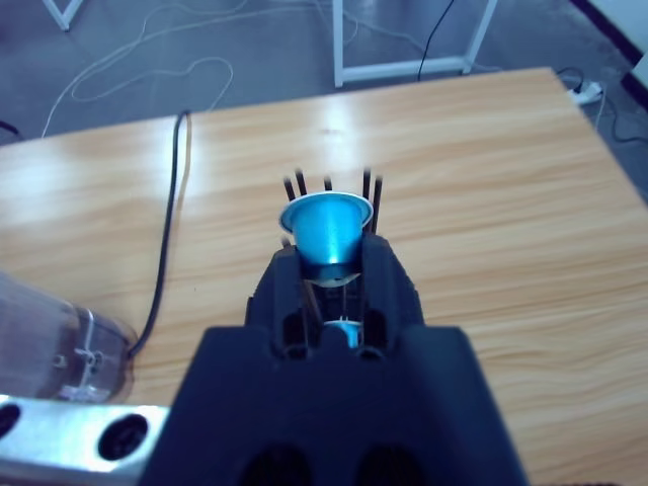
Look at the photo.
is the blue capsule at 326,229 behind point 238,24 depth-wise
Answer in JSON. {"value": false}
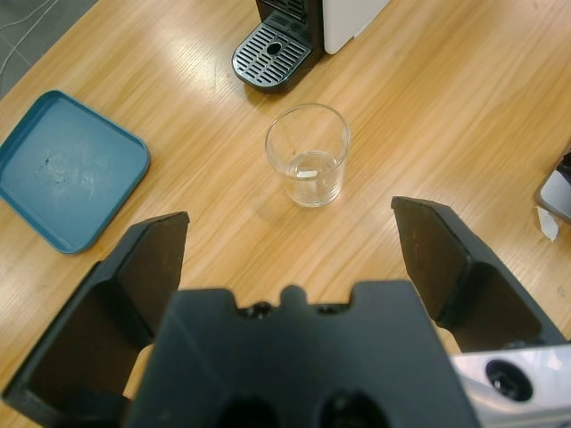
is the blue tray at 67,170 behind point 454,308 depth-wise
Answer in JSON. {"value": true}
